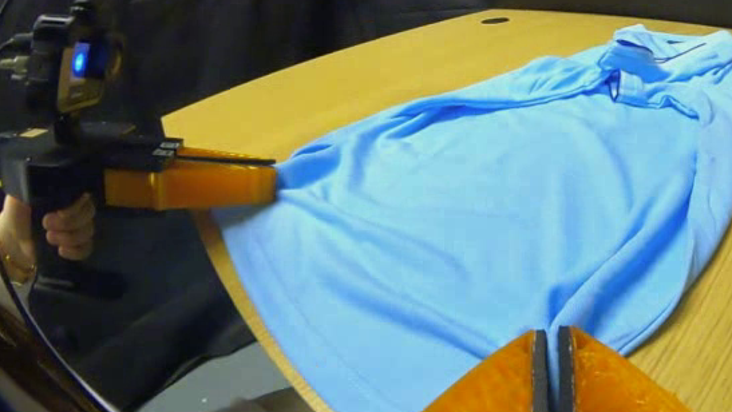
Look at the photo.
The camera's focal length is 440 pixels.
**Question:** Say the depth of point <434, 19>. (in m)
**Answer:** 0.95 meters

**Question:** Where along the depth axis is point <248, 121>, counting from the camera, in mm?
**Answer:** 490 millimeters

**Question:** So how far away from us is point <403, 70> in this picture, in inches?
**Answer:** 20 inches

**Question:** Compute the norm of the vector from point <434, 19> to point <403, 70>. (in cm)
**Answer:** 55 centimeters

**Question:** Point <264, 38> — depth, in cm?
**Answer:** 93 centimeters

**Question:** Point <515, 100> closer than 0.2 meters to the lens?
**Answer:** no

